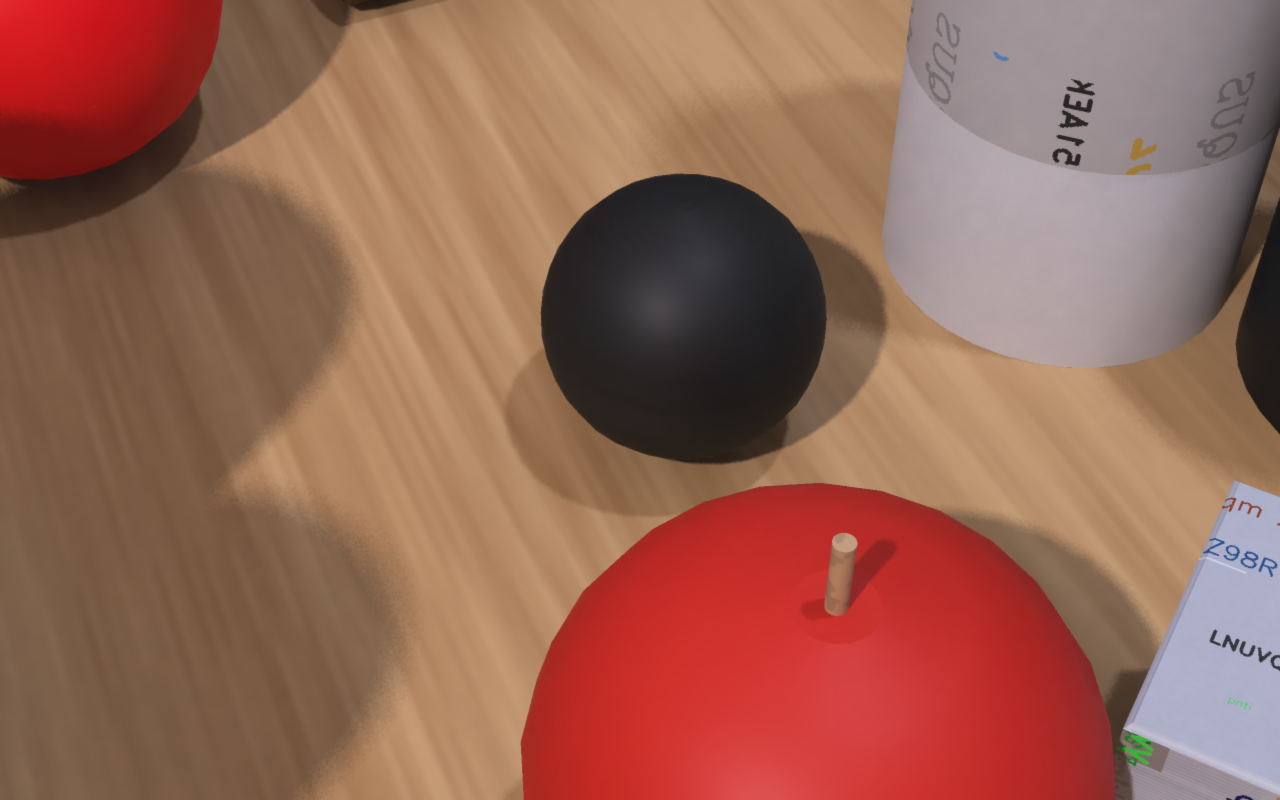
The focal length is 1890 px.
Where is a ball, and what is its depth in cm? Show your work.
Position in the image: (683, 316)
Edge pixels: (541, 317), (826, 317)
Apparent size = 826 - 541 = 285 px
Actual size ≈ 4.2 cm
Depth = focal length · actual size / apparent size = 1890 · 4.2 / 285 = 27.9 cm
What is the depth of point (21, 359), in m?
0.31
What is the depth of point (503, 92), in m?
0.36
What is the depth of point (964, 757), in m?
0.19
